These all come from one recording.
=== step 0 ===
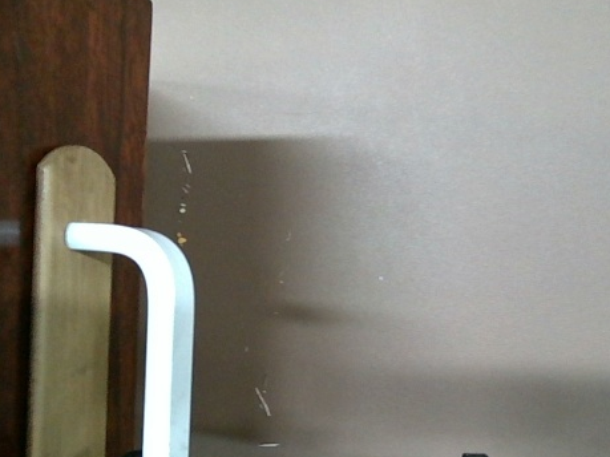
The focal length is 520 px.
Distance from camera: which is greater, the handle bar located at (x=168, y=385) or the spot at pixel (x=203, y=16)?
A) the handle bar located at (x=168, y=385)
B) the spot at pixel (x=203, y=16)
B) the spot at pixel (x=203, y=16)
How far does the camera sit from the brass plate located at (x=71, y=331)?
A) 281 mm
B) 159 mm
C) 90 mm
B) 159 mm
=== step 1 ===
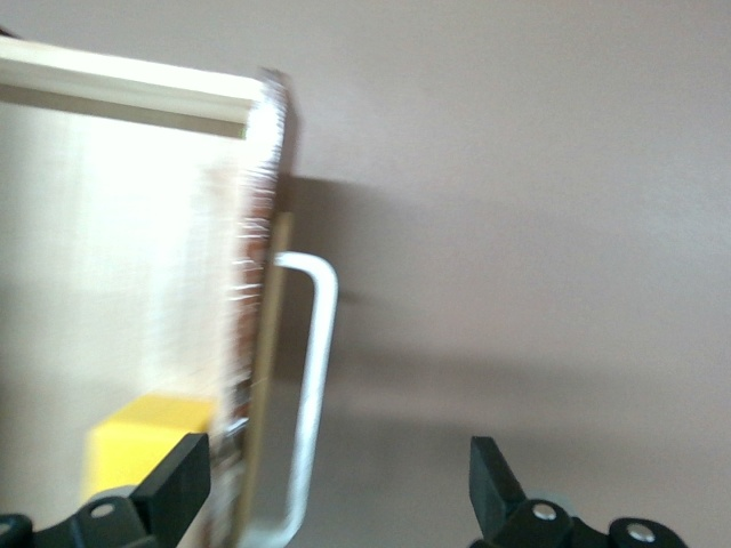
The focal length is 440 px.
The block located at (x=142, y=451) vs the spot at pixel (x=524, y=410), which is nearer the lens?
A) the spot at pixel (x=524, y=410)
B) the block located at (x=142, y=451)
B) the block located at (x=142, y=451)
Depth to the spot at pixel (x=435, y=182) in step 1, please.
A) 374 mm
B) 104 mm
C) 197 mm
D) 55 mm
A) 374 mm
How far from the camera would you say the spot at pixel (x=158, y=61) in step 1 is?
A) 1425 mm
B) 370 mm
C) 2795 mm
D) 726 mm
B) 370 mm
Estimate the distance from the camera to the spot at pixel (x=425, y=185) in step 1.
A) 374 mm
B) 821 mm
A) 374 mm
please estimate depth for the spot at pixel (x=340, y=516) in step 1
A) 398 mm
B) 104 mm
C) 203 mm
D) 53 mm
A) 398 mm
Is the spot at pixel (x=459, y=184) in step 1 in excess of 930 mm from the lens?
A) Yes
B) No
B) No
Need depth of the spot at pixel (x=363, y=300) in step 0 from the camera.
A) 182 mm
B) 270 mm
B) 270 mm
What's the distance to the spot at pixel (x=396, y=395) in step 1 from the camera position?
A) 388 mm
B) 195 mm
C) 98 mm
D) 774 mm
A) 388 mm
